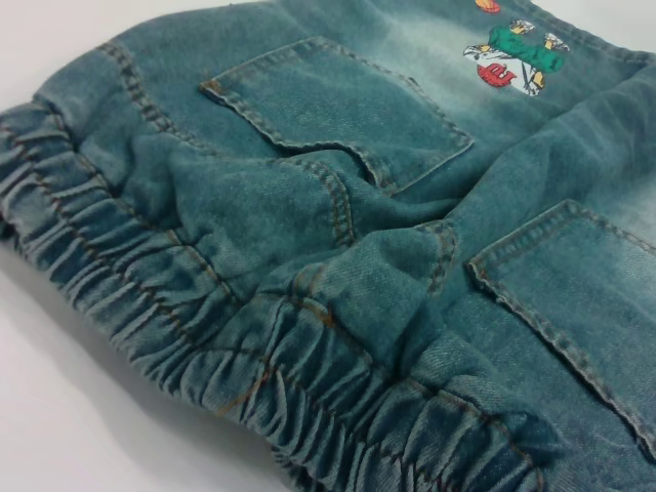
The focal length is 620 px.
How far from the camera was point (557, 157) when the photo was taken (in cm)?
34.9

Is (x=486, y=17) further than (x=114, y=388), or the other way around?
(x=486, y=17)

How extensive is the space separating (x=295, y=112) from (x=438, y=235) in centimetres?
10.5

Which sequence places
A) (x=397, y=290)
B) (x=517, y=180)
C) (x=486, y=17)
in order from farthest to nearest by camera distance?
(x=486, y=17) → (x=517, y=180) → (x=397, y=290)

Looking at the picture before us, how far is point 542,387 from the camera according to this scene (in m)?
0.255

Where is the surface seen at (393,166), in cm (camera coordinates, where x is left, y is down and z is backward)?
(-3.5, -4.0, -30.6)

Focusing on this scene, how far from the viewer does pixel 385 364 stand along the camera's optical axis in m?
0.225

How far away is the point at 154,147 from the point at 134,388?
108 mm

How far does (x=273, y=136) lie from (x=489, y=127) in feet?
0.489

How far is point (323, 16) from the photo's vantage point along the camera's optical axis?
1.328 ft

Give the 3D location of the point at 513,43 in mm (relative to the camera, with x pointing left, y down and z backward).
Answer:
(-147, -158, -483)

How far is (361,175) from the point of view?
0.295 m

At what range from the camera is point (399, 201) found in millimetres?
299

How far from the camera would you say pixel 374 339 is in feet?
0.737

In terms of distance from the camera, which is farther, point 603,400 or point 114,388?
point 603,400

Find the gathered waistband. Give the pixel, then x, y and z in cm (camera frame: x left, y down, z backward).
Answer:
(155,309), at (5.7, 2.1, -21.7)

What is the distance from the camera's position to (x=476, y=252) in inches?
11.52

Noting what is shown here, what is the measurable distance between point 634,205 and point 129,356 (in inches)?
12.15
